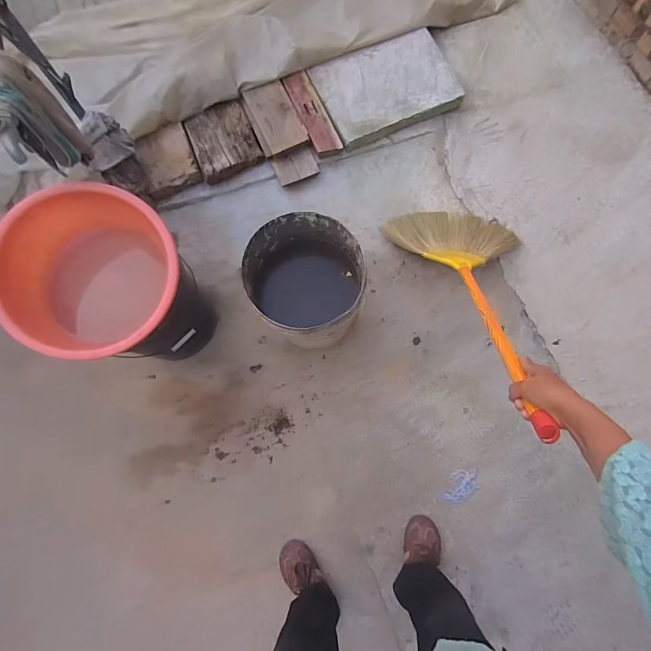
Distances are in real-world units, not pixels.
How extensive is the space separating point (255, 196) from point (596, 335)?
1137 mm

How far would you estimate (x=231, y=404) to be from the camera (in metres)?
1.13

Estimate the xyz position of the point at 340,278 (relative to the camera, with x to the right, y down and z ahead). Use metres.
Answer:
(0.038, -0.121, 0.974)

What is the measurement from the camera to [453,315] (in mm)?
1170

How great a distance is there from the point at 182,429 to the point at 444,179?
45.48 inches

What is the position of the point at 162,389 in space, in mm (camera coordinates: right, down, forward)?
(-476, 188, 1109)

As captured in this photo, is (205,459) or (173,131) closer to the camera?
(205,459)

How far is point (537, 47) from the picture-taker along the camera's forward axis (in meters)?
1.35

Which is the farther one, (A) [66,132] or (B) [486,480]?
(B) [486,480]

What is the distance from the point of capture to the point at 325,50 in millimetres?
1273

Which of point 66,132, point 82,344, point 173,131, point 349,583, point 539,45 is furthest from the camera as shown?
point 539,45

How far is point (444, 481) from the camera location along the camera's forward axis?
1.07 metres

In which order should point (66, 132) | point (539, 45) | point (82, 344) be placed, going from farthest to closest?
point (539, 45) > point (82, 344) > point (66, 132)

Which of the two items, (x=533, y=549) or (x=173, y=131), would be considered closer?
(x=533, y=549)

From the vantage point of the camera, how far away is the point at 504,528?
104.0 cm

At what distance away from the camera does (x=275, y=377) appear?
1146mm

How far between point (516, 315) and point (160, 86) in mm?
1282

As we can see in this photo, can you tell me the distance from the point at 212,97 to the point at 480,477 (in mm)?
1402

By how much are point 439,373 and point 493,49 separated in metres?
1.20

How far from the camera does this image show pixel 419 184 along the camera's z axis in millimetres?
1278

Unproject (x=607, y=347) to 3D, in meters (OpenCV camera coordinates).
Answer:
(0.837, 0.067, 1.125)

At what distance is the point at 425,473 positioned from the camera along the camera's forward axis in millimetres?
1078

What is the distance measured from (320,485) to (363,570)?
0.24 meters
